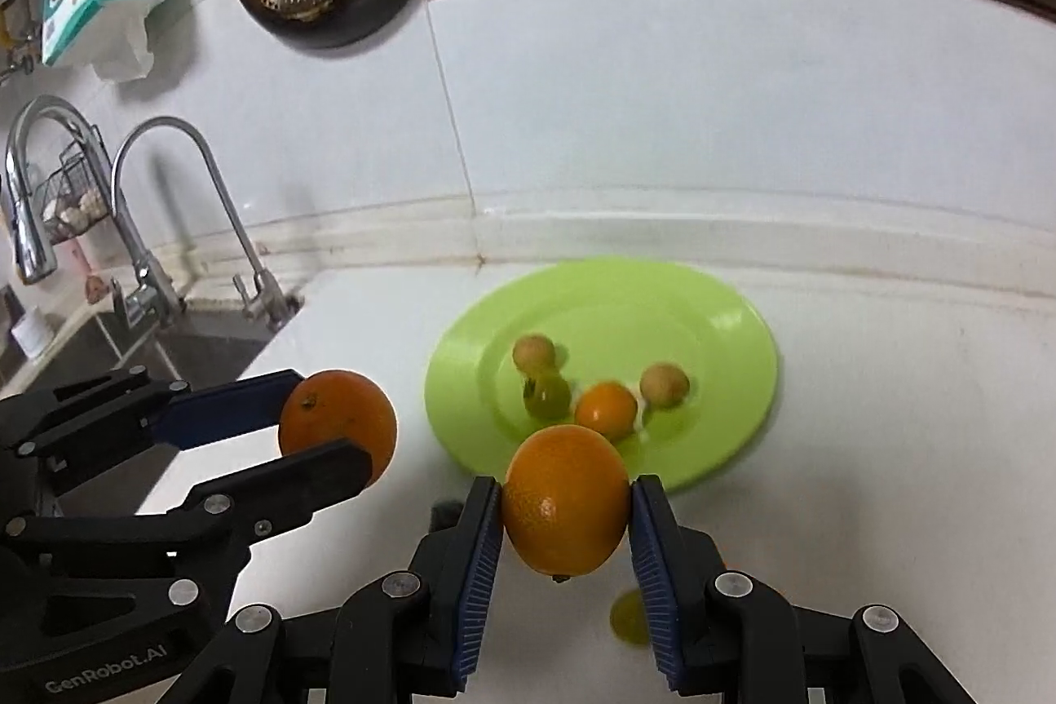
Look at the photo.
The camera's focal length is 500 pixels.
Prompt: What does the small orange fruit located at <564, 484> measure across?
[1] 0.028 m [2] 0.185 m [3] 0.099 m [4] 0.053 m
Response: [1] 0.028 m

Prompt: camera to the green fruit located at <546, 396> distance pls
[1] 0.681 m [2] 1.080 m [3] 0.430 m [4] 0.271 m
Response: [4] 0.271 m

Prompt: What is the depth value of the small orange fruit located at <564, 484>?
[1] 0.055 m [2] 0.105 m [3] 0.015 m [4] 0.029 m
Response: [2] 0.105 m

